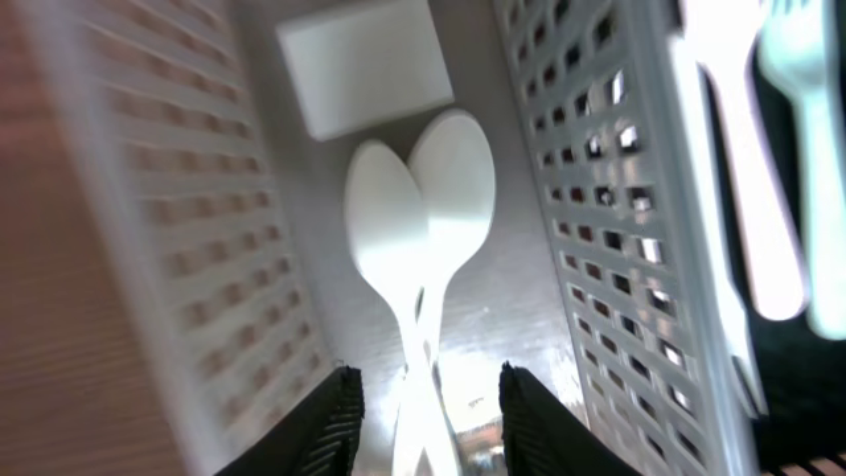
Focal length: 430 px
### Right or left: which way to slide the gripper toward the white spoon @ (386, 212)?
left

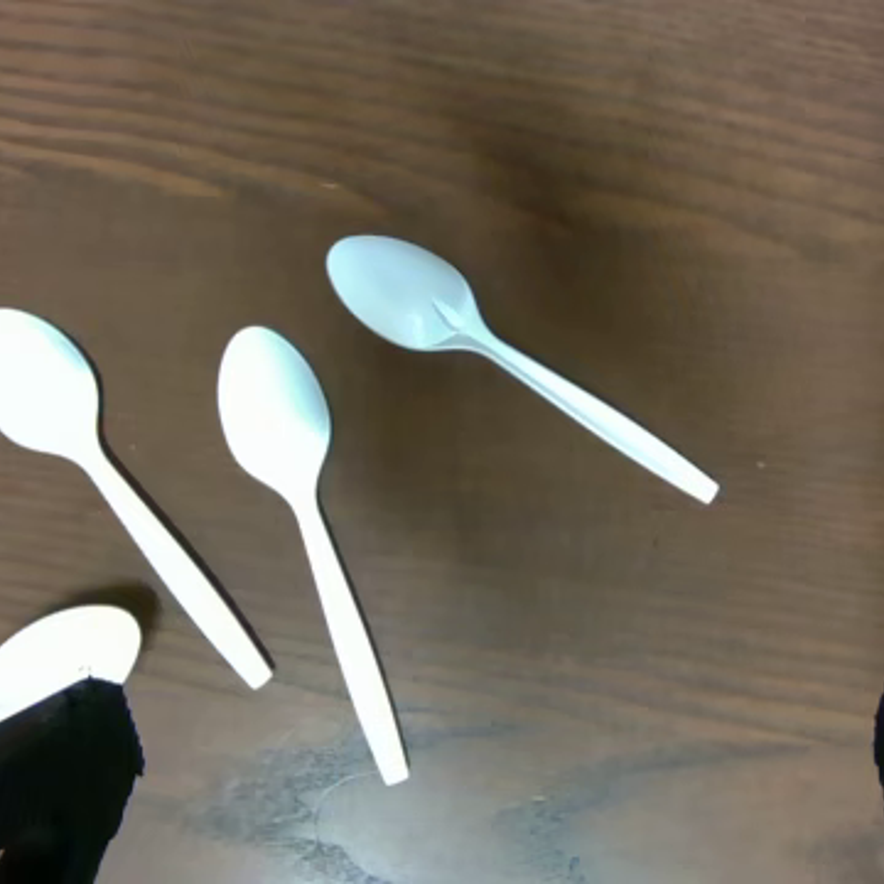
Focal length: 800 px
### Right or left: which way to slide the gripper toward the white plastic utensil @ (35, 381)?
left

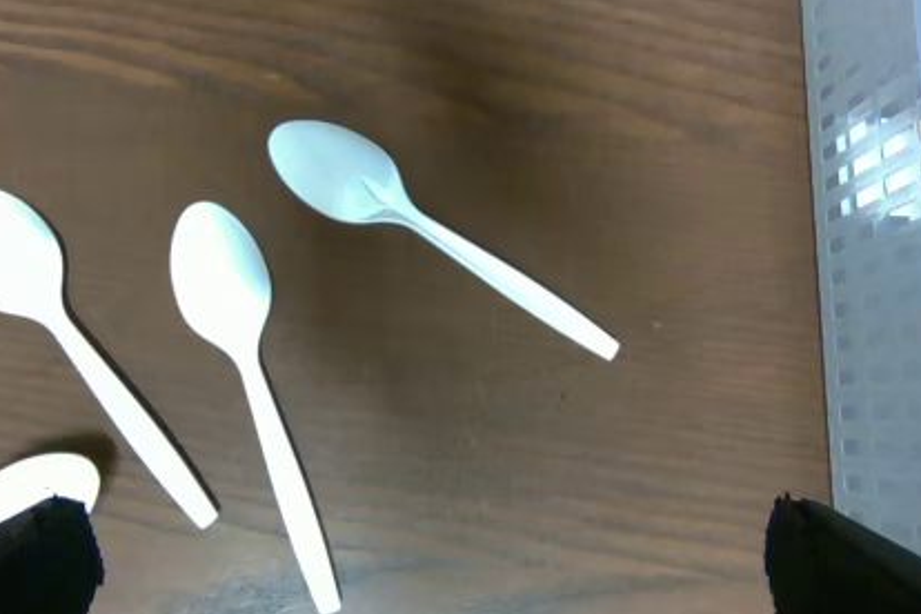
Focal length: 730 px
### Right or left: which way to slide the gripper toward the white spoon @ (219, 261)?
left

